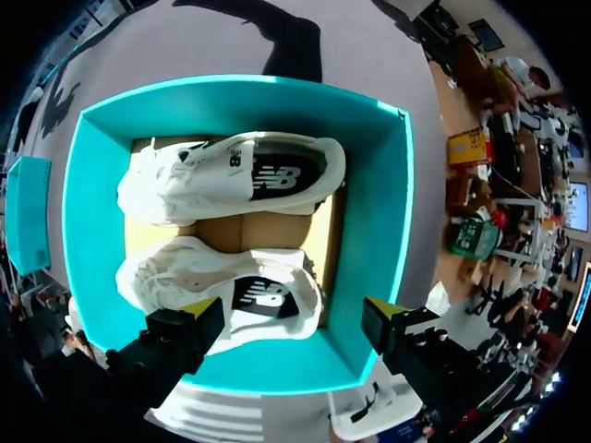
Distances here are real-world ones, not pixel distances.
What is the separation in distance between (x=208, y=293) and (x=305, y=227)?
0.16 meters

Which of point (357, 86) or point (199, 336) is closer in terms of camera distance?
point (199, 336)

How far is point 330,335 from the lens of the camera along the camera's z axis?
26.7 centimetres

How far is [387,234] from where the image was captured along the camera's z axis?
172 mm

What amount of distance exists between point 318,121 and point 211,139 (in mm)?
154

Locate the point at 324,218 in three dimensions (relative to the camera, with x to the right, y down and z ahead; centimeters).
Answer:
(4.4, -1.1, 27.6)

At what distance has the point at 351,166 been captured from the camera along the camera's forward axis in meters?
0.27

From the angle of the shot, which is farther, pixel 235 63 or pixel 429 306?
pixel 429 306

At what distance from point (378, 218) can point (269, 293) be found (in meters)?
0.15

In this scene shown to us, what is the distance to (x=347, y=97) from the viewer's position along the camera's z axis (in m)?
0.13

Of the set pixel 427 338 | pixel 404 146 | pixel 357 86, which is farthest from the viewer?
pixel 357 86

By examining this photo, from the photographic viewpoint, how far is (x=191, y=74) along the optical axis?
0.23m

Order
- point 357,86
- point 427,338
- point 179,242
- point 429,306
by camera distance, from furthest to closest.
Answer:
point 429,306, point 357,86, point 179,242, point 427,338

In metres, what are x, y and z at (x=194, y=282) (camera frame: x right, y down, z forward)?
(-0.098, 0.056, 0.170)

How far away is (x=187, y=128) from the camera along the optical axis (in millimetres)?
211

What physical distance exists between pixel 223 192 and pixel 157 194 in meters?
0.08

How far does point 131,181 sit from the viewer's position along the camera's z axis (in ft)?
0.54

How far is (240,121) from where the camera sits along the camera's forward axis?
197 mm

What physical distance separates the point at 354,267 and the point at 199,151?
218 millimetres

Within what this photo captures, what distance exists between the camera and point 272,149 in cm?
21.1

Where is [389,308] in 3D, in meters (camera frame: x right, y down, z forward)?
(0.048, 0.042, 0.084)

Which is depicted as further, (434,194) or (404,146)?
(434,194)

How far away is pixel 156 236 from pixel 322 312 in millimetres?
286
